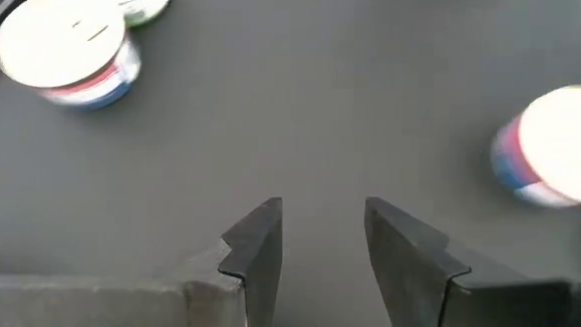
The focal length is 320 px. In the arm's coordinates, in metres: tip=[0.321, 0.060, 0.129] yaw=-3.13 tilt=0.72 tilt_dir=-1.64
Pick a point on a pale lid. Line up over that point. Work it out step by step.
Pale lid: at (61, 33)
Spot straight below the gripper: (295, 253)
Error right in the image: about -0.180 m
Error up in the image: about 0.157 m
Image right, in the arm's axes = (cos(yaw), sin(yaw)) = (cos(-3.13), sin(-3.13)) = (-1.000, -0.012)
Image up, in the arm's axes = (-sin(yaw), cos(yaw)) = (0.012, -1.000)
Move = error right * image right + error up * image up = -0.180 * (-1.000, -0.012) + 0.157 * (0.012, -1.000) = (0.182, -0.155) m
Target = tip + move = (0.321, 0.060) + (0.182, -0.155) = (0.503, -0.095) m
Length of the move = sqrt(0.182^2 + (-0.155)^2) = 0.239 m
Lined up before the move (within 0.02 m)? 0.239 >= 0.02, so no
